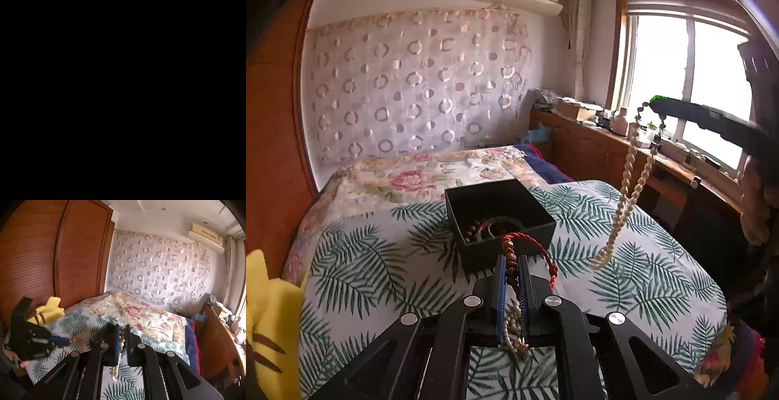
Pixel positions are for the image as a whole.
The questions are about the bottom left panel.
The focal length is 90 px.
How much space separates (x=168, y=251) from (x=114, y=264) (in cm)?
133.1

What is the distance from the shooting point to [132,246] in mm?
1876

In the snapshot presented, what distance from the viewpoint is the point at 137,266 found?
6.561 feet

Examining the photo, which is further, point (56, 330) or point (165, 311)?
point (165, 311)

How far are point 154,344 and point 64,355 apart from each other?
0.386 m

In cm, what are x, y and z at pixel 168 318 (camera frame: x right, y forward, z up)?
(63.4, 117.4, -20.5)

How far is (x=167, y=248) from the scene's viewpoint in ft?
5.139

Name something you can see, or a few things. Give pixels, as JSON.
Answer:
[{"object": "pearl necklace", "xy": [121, 338]}, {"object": "wooden wardrobe", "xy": [46, 254]}]

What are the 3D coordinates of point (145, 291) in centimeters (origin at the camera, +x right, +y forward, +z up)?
(51.8, 211.9, 27.1)

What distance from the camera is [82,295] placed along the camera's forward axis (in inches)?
48.32

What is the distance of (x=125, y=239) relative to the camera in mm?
1875

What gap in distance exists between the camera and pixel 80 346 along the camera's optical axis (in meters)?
0.324

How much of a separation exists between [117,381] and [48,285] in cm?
98.5

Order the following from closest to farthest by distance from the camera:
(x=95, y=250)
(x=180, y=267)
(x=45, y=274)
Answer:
(x=45, y=274) < (x=95, y=250) < (x=180, y=267)

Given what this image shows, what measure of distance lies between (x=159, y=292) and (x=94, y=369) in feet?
6.943

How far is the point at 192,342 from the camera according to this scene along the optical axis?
0.774 meters

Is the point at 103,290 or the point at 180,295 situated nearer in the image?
the point at 180,295

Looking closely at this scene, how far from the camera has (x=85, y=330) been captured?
1.361ft
